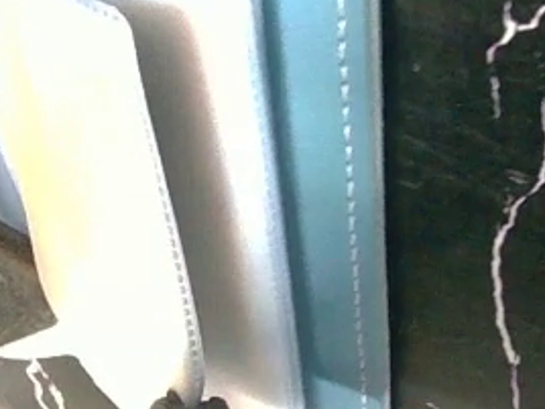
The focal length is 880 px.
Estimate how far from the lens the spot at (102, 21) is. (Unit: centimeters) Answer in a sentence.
In camera coordinates, the spot at (102, 21) has a depth of 12.4 cm.

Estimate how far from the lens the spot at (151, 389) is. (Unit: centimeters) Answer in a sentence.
In camera coordinates, the spot at (151, 389) has a depth of 16.2 cm.

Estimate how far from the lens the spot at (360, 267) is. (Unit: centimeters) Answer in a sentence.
In camera coordinates, the spot at (360, 267) has a depth of 13.7 cm.

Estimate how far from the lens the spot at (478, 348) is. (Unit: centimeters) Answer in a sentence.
In camera coordinates, the spot at (478, 348) has a depth of 13.6 cm.

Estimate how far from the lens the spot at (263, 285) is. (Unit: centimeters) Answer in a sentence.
In camera coordinates, the spot at (263, 285) has a depth of 14.4 cm.

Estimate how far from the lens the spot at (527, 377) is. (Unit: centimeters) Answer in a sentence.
In camera coordinates, the spot at (527, 377) has a depth of 13.4 cm.

